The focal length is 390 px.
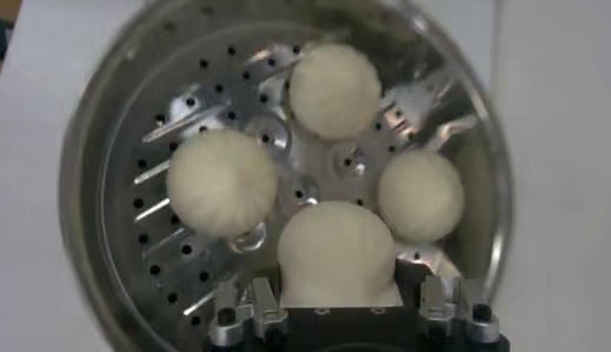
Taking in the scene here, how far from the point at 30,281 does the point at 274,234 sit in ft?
0.849

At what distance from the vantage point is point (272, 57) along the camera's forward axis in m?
0.324

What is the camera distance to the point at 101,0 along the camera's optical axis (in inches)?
17.26

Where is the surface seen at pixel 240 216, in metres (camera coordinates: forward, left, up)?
(0.256, 0.042, -0.026)

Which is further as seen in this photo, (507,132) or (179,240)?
(507,132)

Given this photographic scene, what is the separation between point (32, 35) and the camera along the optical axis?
0.413 m

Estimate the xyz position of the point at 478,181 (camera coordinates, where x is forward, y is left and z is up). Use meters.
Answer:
(0.307, -0.140, -0.005)

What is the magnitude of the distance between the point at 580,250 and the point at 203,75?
51.4 cm

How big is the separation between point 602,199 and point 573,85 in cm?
16.1

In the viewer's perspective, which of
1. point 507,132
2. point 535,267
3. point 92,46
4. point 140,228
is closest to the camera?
point 140,228

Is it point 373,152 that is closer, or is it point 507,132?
point 373,152

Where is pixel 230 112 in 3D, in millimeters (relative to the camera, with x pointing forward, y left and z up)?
(307, 59, 50)

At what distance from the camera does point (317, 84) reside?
0.293 metres

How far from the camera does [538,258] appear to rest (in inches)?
18.71

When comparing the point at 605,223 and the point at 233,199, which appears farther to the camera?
the point at 605,223

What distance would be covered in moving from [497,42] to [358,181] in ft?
1.409

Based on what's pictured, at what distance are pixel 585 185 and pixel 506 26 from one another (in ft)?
0.871

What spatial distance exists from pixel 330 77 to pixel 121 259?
19.2 cm

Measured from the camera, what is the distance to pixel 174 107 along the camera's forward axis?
0.969 feet

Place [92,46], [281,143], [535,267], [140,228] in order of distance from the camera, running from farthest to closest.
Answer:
[535,267], [92,46], [281,143], [140,228]

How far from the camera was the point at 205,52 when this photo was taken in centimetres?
30.7

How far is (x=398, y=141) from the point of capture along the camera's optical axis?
0.332m

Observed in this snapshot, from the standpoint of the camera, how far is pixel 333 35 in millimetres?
325
